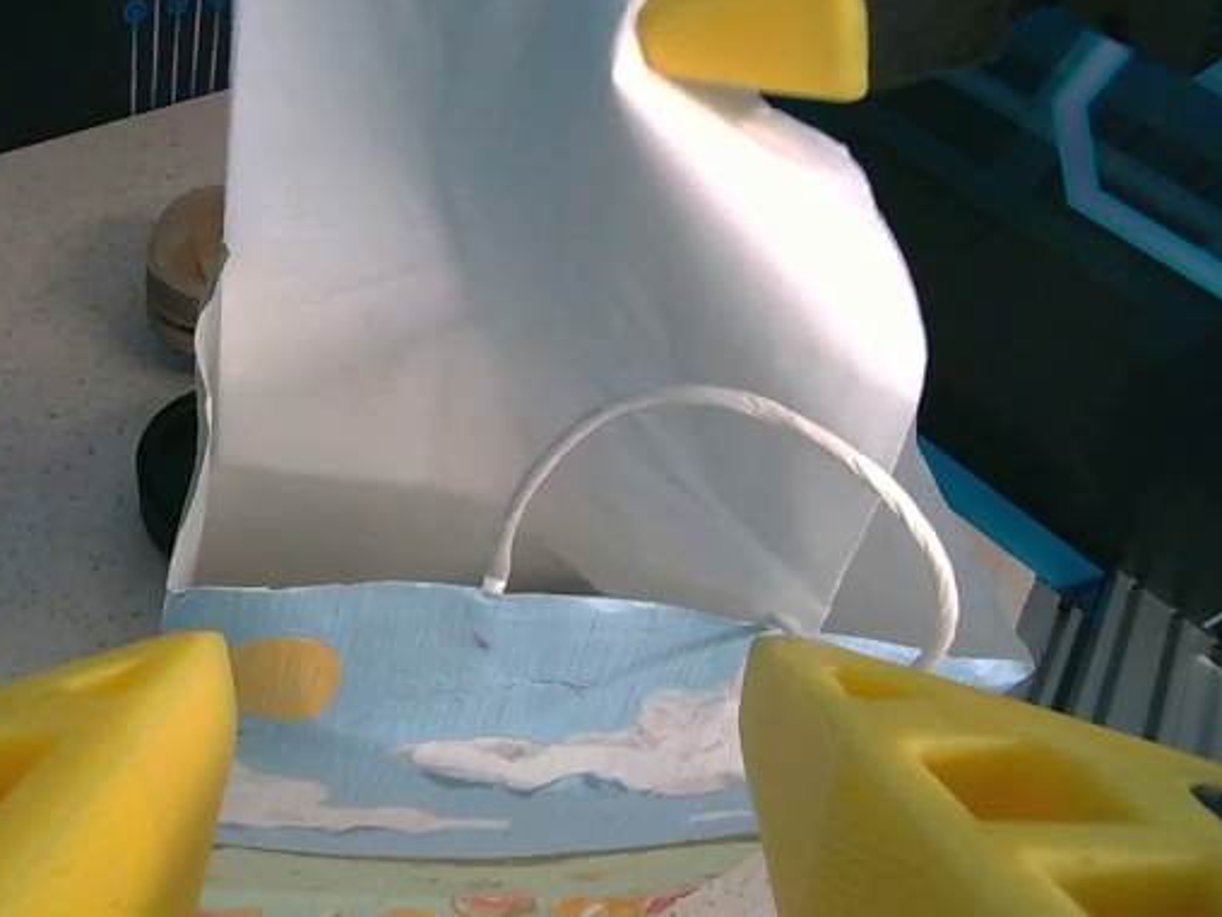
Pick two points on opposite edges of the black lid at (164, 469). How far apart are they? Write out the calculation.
True size ~ 7.2 cm
Endpoints: (158, 549), (170, 402)
Size in the image = sqrt((170 - 158)**2 + (549 - 402)**2) = 147 px
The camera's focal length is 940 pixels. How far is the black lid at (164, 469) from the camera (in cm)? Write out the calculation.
Distance = focal length * true size / size in the image = 940 * 7.2 / 147 = 46.0 cm
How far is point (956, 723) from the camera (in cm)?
7.1
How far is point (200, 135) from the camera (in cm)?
72.4
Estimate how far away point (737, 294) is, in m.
0.178
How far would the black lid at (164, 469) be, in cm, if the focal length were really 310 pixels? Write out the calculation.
Distance = focal length * true size / size in the image = 310 * 7.2 / 147 = 15.2 cm
